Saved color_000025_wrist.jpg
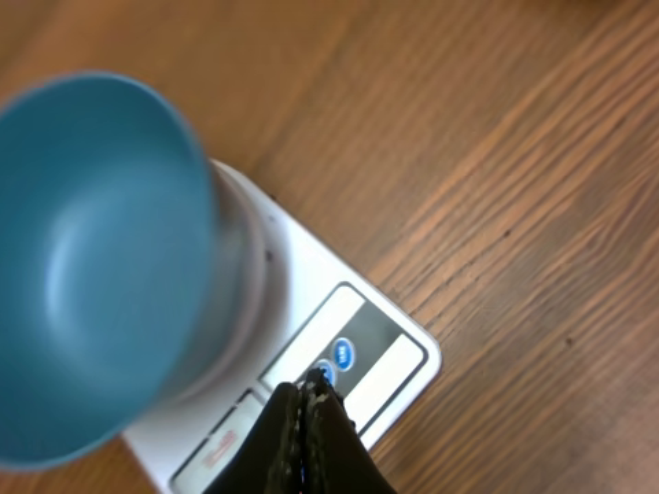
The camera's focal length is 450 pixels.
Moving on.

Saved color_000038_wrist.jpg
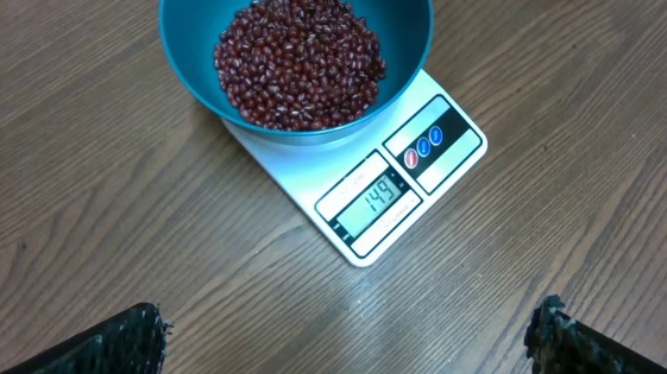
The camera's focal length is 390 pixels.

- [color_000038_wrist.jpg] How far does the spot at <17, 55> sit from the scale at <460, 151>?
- 38.1 centimetres
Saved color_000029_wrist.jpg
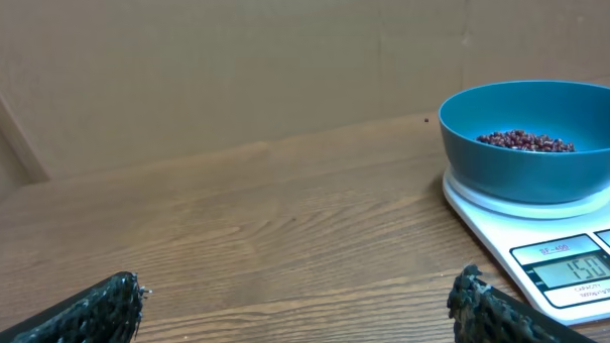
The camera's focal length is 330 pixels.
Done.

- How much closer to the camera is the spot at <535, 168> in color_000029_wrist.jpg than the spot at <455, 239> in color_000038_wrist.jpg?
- 4.9 centimetres
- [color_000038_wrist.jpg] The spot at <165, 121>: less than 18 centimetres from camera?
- No
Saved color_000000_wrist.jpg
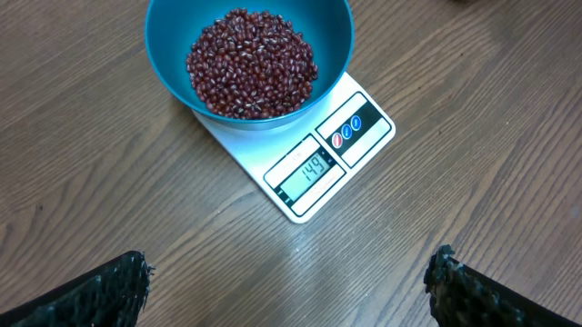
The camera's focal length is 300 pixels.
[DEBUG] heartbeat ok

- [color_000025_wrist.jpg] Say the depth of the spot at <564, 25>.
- 24.4 centimetres
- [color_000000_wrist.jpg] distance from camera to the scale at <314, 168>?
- 29.7 centimetres
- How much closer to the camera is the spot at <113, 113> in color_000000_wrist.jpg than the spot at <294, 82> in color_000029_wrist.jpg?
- 25.5 centimetres
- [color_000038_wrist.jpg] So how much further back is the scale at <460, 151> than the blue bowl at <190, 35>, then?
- 4.7 centimetres
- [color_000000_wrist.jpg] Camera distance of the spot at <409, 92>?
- 34.6 centimetres
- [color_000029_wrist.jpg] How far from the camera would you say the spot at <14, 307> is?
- 34.3 centimetres
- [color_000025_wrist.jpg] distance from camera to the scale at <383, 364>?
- 21.4 centimetres
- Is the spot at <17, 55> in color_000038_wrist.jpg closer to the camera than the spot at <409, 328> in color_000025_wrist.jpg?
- No
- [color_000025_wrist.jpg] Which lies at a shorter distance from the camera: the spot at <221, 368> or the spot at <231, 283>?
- The spot at <231, 283>
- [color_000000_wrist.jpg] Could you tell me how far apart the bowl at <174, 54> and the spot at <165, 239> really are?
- 17.4 centimetres
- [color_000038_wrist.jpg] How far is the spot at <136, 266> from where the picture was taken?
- 29.6 centimetres
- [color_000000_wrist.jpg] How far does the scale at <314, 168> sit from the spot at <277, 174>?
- 3.7 centimetres
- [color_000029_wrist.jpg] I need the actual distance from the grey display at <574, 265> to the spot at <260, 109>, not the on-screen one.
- 48.0 centimetres
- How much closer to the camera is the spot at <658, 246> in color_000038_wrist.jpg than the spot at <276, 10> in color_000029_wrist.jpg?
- 21.0 centimetres
